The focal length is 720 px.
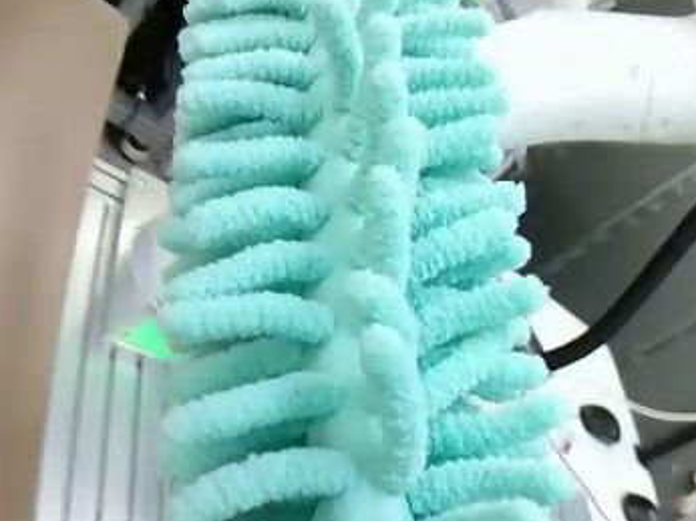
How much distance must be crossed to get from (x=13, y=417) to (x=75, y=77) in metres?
0.414

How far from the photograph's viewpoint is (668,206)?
226.8 cm

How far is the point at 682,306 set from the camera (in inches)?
85.44

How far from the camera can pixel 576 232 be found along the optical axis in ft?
8.247

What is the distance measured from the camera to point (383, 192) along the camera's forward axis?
0.357 ft

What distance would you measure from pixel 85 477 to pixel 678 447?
191.6 centimetres

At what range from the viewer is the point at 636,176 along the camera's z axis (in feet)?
7.861

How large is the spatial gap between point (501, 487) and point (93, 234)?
624 millimetres

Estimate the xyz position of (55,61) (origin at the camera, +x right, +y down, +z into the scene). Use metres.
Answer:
(-0.303, -0.215, 0.703)

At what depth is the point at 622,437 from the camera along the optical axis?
981 millimetres

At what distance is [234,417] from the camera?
0.327 ft

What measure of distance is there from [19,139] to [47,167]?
0.037m

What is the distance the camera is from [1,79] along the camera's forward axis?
0.625 metres

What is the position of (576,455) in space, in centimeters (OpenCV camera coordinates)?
(29.8, 24.8, 88.6)

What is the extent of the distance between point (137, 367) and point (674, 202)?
2.091 m

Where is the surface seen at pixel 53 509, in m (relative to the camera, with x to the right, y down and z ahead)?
(-0.225, 0.183, 0.496)

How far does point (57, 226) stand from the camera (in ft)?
1.864
